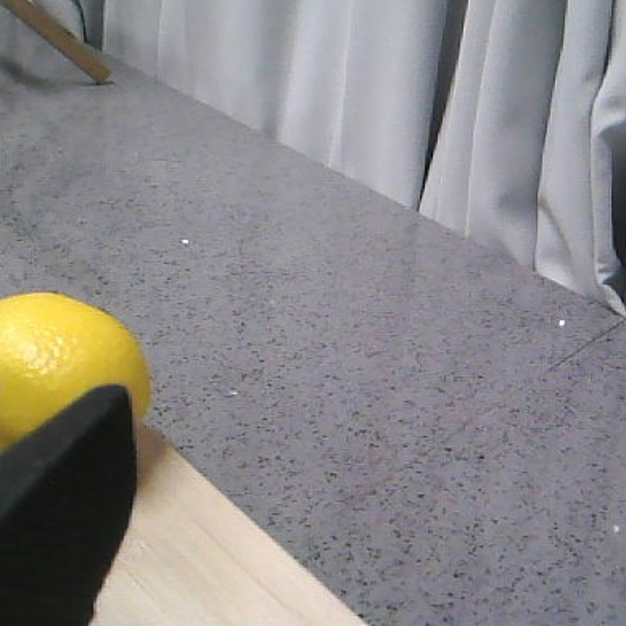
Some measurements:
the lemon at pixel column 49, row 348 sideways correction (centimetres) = left 13.6
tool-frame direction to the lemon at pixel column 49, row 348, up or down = down
